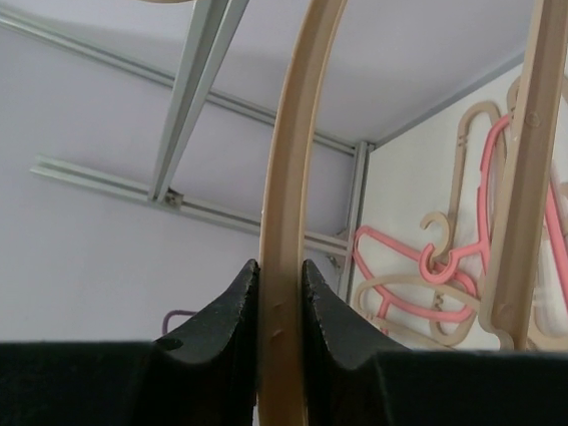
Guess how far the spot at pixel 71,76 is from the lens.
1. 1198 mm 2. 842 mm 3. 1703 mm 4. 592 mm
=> 2
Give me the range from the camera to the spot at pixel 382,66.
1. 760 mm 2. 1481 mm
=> 1
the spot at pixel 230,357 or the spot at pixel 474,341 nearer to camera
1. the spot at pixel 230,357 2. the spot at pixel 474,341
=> 1
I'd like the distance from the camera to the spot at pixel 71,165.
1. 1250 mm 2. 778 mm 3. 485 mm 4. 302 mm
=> 2
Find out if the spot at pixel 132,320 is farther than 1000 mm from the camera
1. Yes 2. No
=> 2
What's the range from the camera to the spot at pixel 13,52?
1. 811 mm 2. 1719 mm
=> 1
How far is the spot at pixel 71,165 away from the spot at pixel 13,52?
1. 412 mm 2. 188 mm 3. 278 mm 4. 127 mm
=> 3
